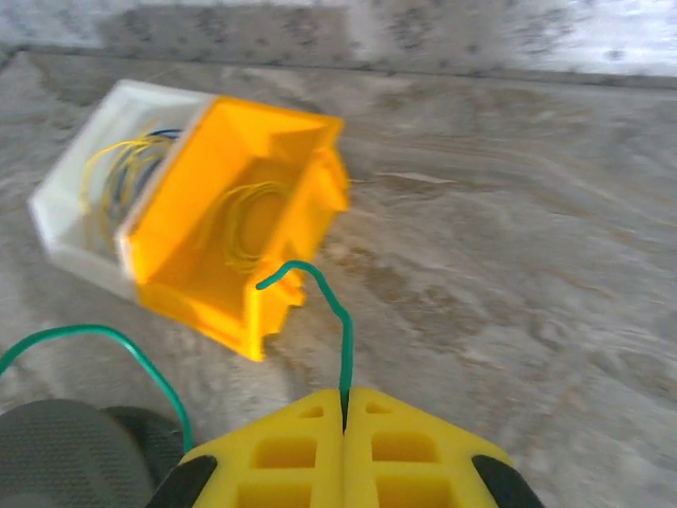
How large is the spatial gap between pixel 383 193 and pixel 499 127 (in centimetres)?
11.6

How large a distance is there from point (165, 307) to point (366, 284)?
15.9cm

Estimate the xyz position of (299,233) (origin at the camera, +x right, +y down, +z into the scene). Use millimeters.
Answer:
(-29, -15, 299)

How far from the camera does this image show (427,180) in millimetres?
353

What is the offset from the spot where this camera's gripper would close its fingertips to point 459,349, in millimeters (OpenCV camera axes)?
(83, 32, 197)

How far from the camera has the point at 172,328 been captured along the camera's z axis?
356mm

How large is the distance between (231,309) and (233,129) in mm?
159

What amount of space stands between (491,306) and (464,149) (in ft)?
0.46

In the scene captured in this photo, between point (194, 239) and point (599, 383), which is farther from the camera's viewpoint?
point (194, 239)

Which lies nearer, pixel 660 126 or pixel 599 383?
pixel 599 383

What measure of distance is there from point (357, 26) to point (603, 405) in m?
0.38

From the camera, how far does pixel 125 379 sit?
1.140ft

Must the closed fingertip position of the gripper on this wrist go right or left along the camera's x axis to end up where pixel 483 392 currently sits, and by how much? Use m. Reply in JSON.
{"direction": "right", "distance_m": 0.095}

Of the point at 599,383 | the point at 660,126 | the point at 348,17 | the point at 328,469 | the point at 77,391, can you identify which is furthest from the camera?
the point at 348,17

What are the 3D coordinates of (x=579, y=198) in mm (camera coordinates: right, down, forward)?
(183, -43, 314)

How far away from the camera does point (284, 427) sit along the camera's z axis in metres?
0.07

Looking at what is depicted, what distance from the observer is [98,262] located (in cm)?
34.9

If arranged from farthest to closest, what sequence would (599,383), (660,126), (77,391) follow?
(77,391), (660,126), (599,383)

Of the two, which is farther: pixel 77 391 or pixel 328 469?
pixel 77 391

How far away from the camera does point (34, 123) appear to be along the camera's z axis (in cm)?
53.9

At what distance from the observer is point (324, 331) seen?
1.053ft

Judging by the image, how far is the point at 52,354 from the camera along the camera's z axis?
0.38m

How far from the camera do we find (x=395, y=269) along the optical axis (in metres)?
0.33

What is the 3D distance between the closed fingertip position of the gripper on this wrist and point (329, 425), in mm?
21

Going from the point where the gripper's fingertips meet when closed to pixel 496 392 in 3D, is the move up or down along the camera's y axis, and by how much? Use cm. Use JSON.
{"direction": "down", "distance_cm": 5.6}

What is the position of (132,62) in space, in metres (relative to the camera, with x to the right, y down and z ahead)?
(-0.273, -0.252, 0.538)

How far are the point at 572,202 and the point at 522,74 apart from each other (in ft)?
0.48
